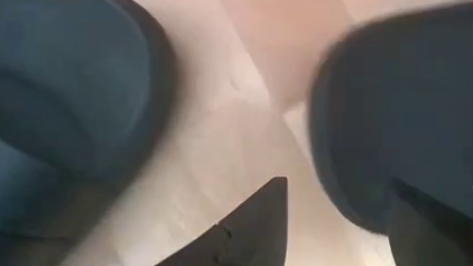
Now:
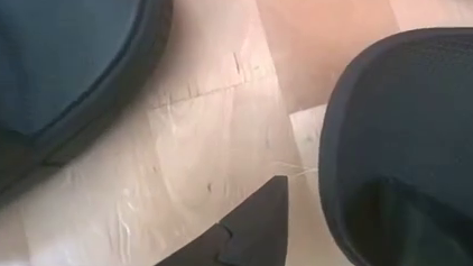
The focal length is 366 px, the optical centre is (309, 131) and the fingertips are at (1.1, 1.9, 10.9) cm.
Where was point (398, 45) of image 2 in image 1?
[357, 42]
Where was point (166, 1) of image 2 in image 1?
[168, 55]
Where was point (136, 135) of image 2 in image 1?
[171, 156]
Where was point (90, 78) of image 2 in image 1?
[129, 125]
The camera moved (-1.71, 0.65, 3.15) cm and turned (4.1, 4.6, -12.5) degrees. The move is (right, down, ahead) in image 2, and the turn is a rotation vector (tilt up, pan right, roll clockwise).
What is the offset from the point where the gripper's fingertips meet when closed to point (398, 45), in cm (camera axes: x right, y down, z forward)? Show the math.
Same point in image 1: (357, 42)
Lens distortion: small
Corrected for the turn = (357, 42) rotated by (-4.1, -4.6, 12.5) degrees = (342, 79)
Shift in x = 342 - 398 = -56 px
Pixels from centre = 342 - 309 = 33 px
Depth = (focal length * move right - pixels from centre * move ahead) / shift = (366 * (-1.71) - 33 * 3.15) / (-56) = (-625.86 - 103.95) / (-56) = -729.81 / (-56) = 13.0 cm
Right of the camera = (x - centre x) * depth / focal length = (398 - 309) * 13.0 / 366 = 3.2 cm
Down from the camera = (y - centre y) * depth / focal length = (45 - 131) * 13.0 / 366 = -3.1 cm
Offset = (right, down, depth) - fingertips = (3.2, -3.1, 13.0) - (1.1, 1.9, 10.9) = (2.1, -5.0, 2.1) cm
Between the fingers? no
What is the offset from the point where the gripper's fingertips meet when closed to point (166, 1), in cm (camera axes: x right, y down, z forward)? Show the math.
Same point in image 1: (168, 55)
Lens distortion: small
Corrected for the turn = (168, 55) rotated by (-4.1, -4.6, 12.5) degrees = (153, 47)
Shift in y = 47 - 1 = 46 px
Pixels from centre = 47 - 131 = -84 px
Depth = (focal length * move down - pixels from centre * move ahead) / shift = (366 * 0.65 - (-84) * 3.15) / 46 = (237.9 - (-264.6)) / 46 = 502.5 / 46 = 10.9 cm
Right of the camera = (x - centre x) * depth / focal length = (166 - 309) * 10.9 / 366 = -4.3 cm
Down from the camera = (y - centre y) * depth / focal length = (1 - 131) * 10.9 / 366 = -3.9 cm
Offset = (right, down, depth) - fingertips = (-4.3, -3.9, 10.9) - (1.1, 1.9, 10.9) = (-5.4, -5.8, 0.0) cm
Between the fingers? no
